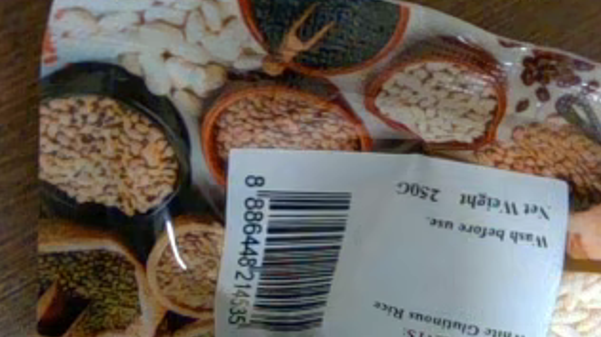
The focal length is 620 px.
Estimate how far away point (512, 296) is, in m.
0.09
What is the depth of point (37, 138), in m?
0.08
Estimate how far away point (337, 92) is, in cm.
8.6
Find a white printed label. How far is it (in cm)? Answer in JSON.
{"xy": [390, 265], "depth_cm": 8.8}
